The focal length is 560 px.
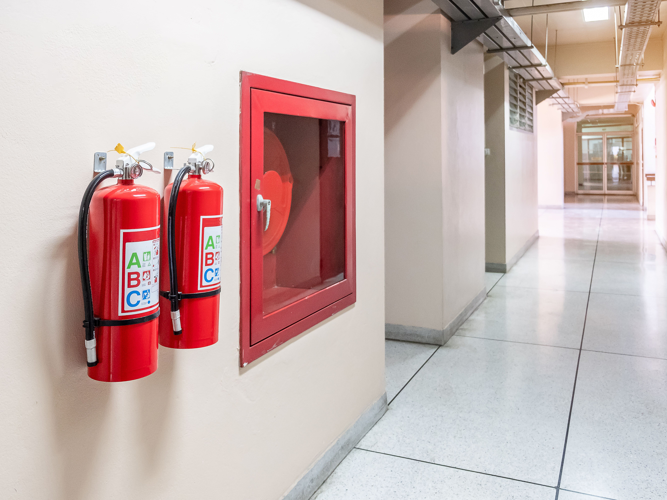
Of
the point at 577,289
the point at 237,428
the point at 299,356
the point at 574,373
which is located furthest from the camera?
the point at 577,289

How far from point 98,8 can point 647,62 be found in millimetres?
8913

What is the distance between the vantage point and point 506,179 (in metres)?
6.67

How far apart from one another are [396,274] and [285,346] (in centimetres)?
231

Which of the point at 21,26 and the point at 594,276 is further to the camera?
the point at 594,276

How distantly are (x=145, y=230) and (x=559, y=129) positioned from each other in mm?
14643

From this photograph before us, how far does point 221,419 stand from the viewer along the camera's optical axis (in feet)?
5.69

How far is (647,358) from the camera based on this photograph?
3.83m

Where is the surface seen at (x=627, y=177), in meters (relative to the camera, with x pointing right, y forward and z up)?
(11.18, 21.77, 2.77)

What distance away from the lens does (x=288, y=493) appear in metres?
2.09

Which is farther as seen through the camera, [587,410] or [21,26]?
[587,410]

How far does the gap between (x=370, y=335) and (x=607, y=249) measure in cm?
672

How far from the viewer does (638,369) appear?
11.9ft

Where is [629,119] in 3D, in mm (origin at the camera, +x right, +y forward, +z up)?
(10976, 21253, 4825)

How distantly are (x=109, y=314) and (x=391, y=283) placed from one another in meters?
3.27

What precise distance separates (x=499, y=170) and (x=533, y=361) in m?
3.27

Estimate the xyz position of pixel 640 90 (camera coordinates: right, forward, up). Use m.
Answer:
(6.76, 12.64, 3.52)

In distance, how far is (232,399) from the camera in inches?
70.3

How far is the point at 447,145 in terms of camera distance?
13.6ft

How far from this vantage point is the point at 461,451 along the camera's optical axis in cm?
261

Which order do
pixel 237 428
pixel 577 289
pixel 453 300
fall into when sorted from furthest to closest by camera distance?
1. pixel 577 289
2. pixel 453 300
3. pixel 237 428

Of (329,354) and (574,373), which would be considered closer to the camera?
(329,354)

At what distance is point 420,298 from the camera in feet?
13.8
